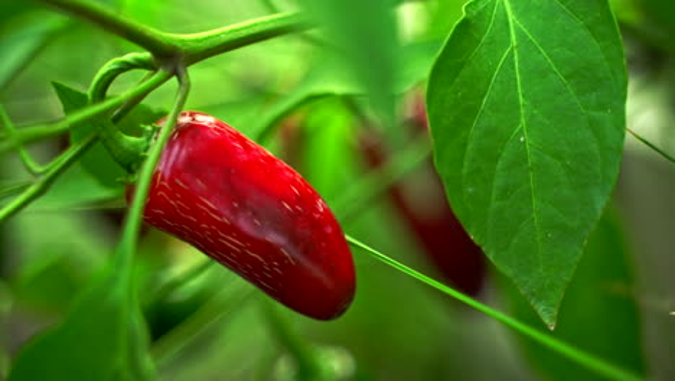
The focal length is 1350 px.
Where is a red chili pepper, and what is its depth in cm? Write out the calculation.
Position in the image: (251, 217)
Opposite edges: (168, 145), (351, 300)
Span in the image = √((351 - 168)² + (300 - 145)²) = 240 px
True span ≈ 6.1 cm
Depth = focal length × true span / span in the image = 1350 × 6.1 / 240 = 34.3 cm
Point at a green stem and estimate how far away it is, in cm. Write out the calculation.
Position in the image: (144, 184)
Opposite edges: (118, 273), (185, 72)
Span in the image = √((185 - 118)² + (273 - 72)²) = 212 px
True span ≈ 5.0 cm
Depth = focal length × true span / span in the image = 1350 × 5.0 / 212 = 31.8 cm
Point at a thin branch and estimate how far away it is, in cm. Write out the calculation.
Position in the image: (238, 35)
Opposite edges: (182, 49), (305, 19)
Span in the image = √((305 - 182)² + (49 - 19)²) = 127 px
True span ≈ 3.2 cm
Depth = focal length × true span / span in the image = 1350 × 3.2 / 127 = 34.0 cm
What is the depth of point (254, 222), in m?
0.337
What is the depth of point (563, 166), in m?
0.332
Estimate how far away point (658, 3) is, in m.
0.489
